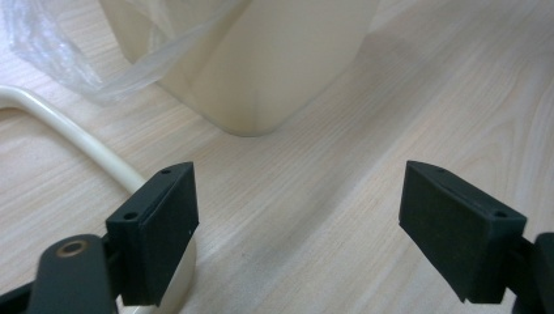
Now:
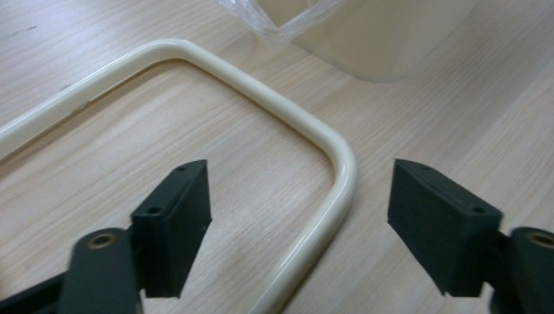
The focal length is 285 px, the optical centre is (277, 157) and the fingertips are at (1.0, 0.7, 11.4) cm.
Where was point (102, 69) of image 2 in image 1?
out of view
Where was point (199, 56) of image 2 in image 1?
[33, 108]
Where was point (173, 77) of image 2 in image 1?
[8, 129]
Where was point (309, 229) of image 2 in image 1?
out of view
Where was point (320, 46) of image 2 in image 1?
[186, 96]
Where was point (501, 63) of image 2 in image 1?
[374, 116]
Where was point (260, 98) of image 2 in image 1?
[98, 160]
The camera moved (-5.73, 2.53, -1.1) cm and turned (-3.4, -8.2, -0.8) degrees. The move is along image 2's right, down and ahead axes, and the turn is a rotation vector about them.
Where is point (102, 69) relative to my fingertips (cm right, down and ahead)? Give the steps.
Match in image 1: out of view, so can't triangulate
Depth by eye ≈ 17.4 cm
Right of the camera = (x − centre x) × depth / focal length = (102 − 277) × 17.4 / 285 = -10.7 cm
Down from the camera = (y − centre y) × depth / focal length = (69 − 157) × 17.4 / 285 = -5.4 cm
From the fingertips = (right, down, depth) − fingertips = (-10.7, -5.4, 17.4) − (1.0, 0.7, 11.4) = (-11.7, -6.1, 6.0) cm
Between the fingers? no
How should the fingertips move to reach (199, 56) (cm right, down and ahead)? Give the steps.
Match in image 1: (33, 108)
Lens distortion: small
Without the rotation = (33, 108) rotated by (3.4, 8.2, 0.8) degrees = (95, 93)
Parallax in x = 95 − 199 = -104 px
Pixels from centre = 95 − 277 = -182 px
Depth = (focal length × move right − pixels from centre × move ahead) / parallax = (285 × (-5.73) − (-182) × (-1.1)) / (-104) = (-1633.05 − 200.2) / (-104) = -1833.25 / (-104) = 17.6 cm
Right of the camera = (x − centre x) × depth / focal length = (199 − 277) × 17.6 / 285 = -4.8 cm
Down from the camera = (y − centre y) × depth / focal length = (56 − 157) × 17.6 / 285 = -6.2 cm
From the fingertips = (right, down, depth) − fingertips = (-4.8, -6.2, 17.6) − (1.0, 0.7, 11.4) = (-5.8, -6.9, 6.2) cm
Between the fingers? no
